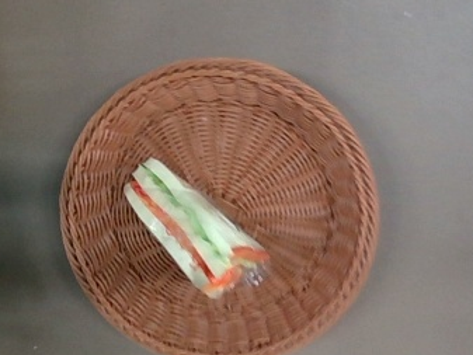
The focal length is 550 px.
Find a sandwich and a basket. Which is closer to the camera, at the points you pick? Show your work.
Sandwich: pixel (194, 229), depth ≈ 45.7 cm
Basket: pixel (288, 156), depth ≈ 52.2 cm
Compare the depths: 45.7 < 52.2
Answer: sandwich
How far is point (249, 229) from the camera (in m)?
0.541
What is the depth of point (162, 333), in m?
0.545
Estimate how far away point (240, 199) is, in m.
0.532
